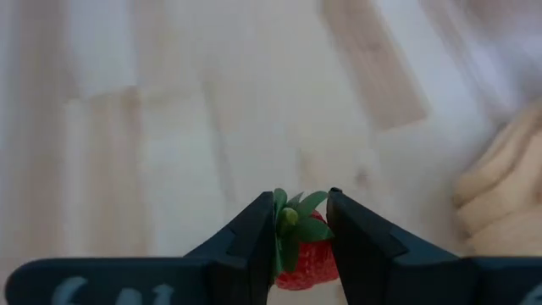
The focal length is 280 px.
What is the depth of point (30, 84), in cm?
18.2
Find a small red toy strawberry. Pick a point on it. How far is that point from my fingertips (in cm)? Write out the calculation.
Where the fingertips would meet: at (299, 203), depth ~ 11.0 cm
Small red toy strawberry: at (306, 268), depth ~ 9.8 cm
Ahead = object depth - fingertip depth = 9.8 - 11.0 = -1.2 cm
Right of the fingertips ~ 0.1 cm
Down from the fingertips ~ 2.1 cm
Total distance = sqrt(ahead**2 + right**2 + down**2) = sqrt((-1.2)**2 + 0.1**2 + 2.1**2) = 2.4 cm
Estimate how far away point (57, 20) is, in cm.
20.1
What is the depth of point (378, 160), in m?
0.159
